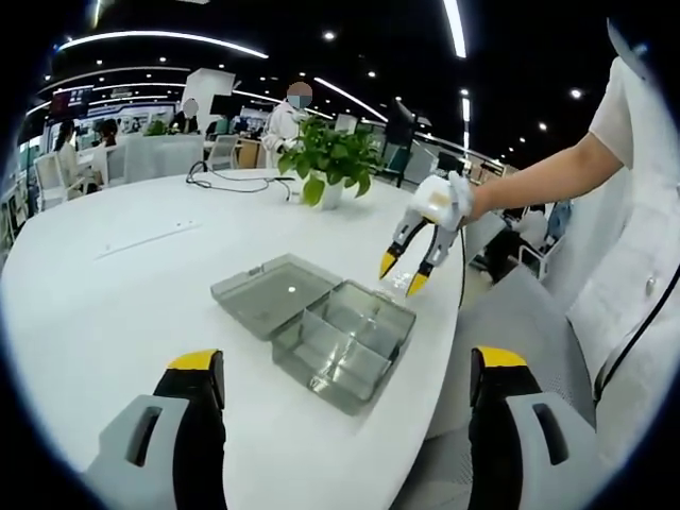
As seen in the photo, which lies farther from the camera: the point at column 464, row 92 or the box near column 340, row 339?

the point at column 464, row 92

What is the distance between the camera and the point at column 517, row 268? I need it in millimeters.

313 mm

Is the point at column 389, row 392 or the point at column 489, row 391 the nearer one?

the point at column 489, row 391

Can you tell me which is farther away, the point at column 270, row 310 or the point at column 472, row 157?

the point at column 472, row 157

Depth estimate for the point at column 258, row 84, please. I need it in millimeters.

3998 mm

Could you tell me how far apart the point at column 389, row 392 and the box near column 340, row 339 really are? I need it in millimeters.

95 mm

In three-dimensional space, how far apart are the point at column 258, row 84 and the point at column 464, row 92? I need it in millimeters.

4603 mm

